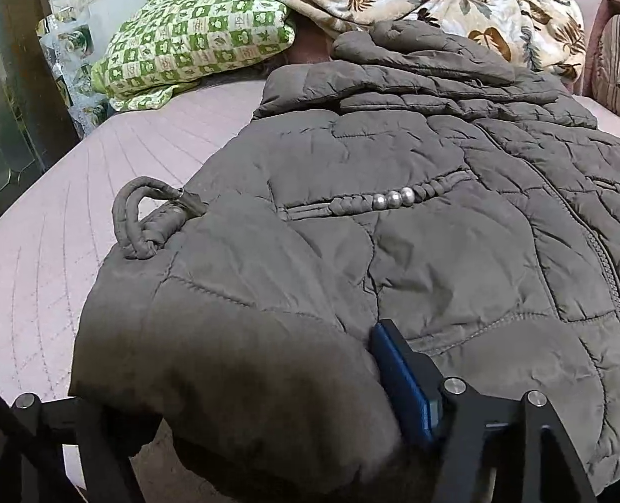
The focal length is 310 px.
Operator: If I'm looking through this camera, how far away is the surface at (x=429, y=20) (centimeters)? Say it as you would aloud.
Robot: fifty centimetres
Operator: How much distance separates the camera from the surface at (x=413, y=2) (centimeters)? Say it as you would aloud.
Robot: forty-nine centimetres
Operator: Which is more close to camera, the surface at (x=199, y=256) or the surface at (x=138, y=369)?
Robot: the surface at (x=138, y=369)
